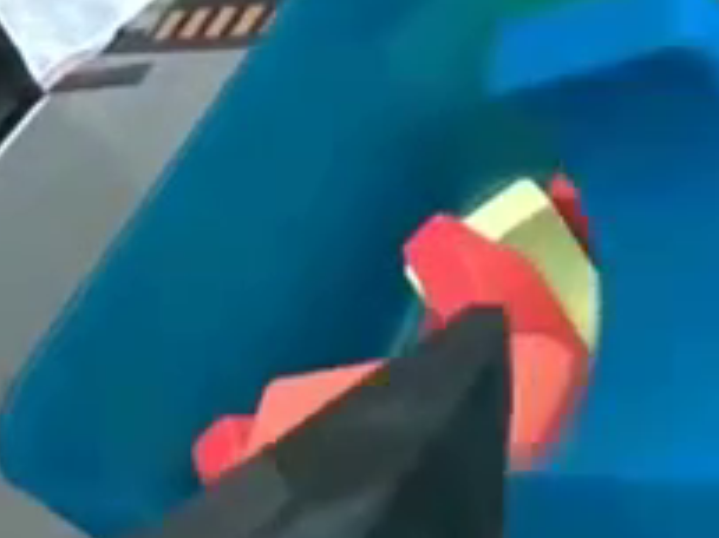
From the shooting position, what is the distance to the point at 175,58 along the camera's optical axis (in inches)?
88.16

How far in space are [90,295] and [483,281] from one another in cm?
6.0

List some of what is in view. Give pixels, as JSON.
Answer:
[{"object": "blue arch block", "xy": [671, 245]}]

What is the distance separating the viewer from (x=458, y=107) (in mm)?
248

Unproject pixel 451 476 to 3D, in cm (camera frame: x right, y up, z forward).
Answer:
(0.7, -1.5, 8.4)

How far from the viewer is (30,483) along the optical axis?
0.568 ft

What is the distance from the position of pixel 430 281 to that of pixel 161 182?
0.158ft

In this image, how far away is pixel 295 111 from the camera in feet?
0.730

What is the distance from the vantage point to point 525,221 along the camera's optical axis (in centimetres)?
20.4

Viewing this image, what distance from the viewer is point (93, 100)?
2.246m

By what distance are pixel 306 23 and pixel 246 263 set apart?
4.9 cm

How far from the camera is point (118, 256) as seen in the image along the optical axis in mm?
192

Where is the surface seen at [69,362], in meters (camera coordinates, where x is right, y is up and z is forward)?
(-0.041, -0.013, 0.183)

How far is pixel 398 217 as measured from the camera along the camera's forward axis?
9.66 inches
